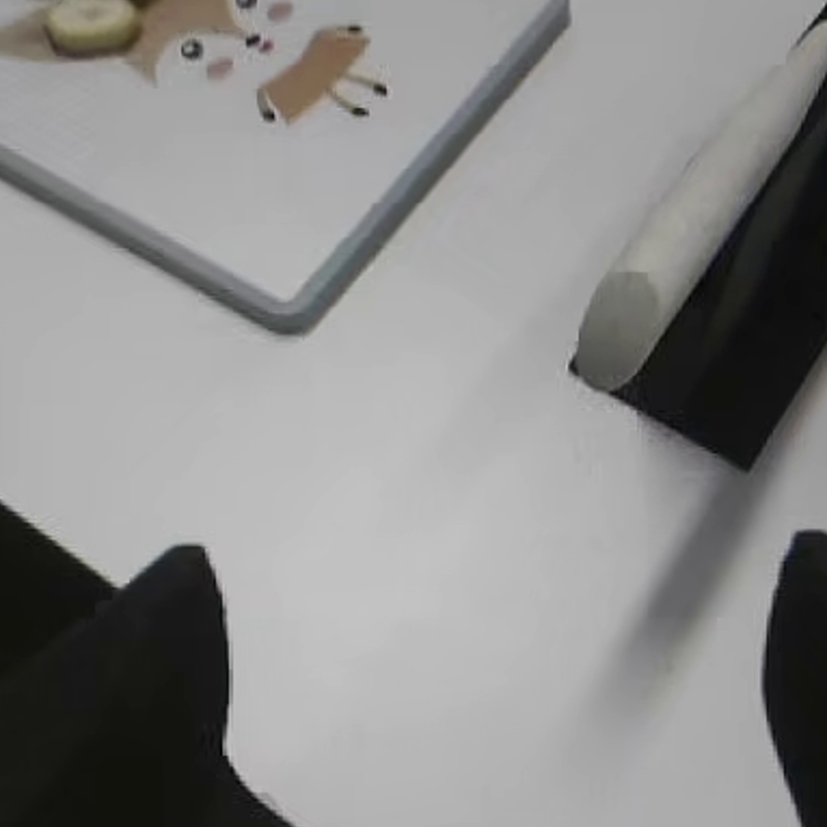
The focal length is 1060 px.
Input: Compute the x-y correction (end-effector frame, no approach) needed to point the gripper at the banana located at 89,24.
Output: Move the gripper 17.3 cm left and 3.1 cm up.
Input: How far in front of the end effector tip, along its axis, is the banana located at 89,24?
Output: Estimated 39.8 cm.
